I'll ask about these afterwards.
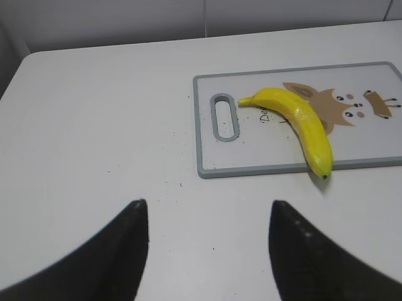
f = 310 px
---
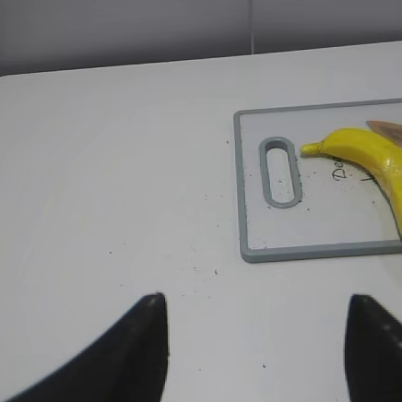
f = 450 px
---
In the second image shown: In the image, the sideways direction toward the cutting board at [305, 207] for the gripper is right.
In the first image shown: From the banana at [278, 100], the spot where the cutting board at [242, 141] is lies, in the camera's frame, 6 cm to the left, 6 cm down and 2 cm back.
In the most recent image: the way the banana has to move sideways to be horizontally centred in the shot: left.
